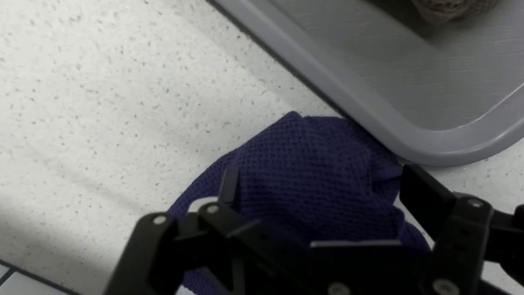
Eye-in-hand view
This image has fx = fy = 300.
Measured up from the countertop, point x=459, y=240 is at 13 cm.
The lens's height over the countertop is 20 cm.
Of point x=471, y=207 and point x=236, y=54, point x=236, y=54 is lower.
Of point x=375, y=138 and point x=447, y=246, point x=447, y=246 is higher.
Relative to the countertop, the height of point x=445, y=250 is 13 cm.
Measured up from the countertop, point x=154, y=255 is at 13 cm.
